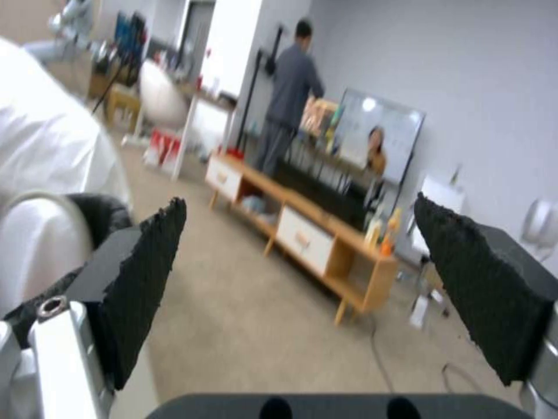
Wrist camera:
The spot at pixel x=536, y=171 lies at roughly 11.2 feet from the camera.
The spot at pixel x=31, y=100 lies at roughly 2.3 feet from the camera.
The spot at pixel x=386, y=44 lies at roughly 15.5 feet from the camera.
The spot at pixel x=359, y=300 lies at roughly 5.4 feet from the camera.
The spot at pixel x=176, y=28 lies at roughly 16.2 feet from the camera.
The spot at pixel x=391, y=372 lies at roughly 4.9 feet from the camera.
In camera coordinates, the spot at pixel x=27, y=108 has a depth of 2.2 feet.
